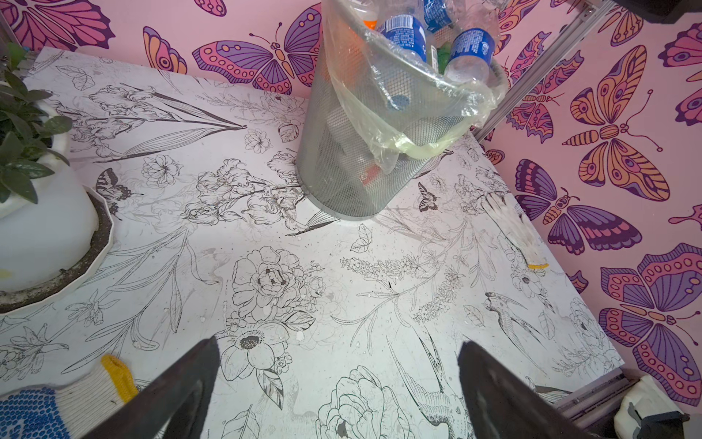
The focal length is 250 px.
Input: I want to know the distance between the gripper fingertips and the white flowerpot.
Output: Something like 0.324 m.
